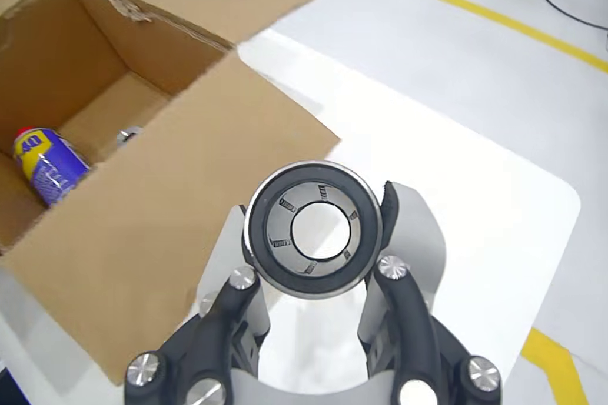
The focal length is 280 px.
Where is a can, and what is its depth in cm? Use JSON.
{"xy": [48, 164], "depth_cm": 30.8}
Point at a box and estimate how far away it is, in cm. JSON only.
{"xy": [133, 190], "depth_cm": 19.6}
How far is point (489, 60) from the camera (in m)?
1.331
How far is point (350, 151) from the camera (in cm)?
38.2
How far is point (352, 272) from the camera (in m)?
0.095
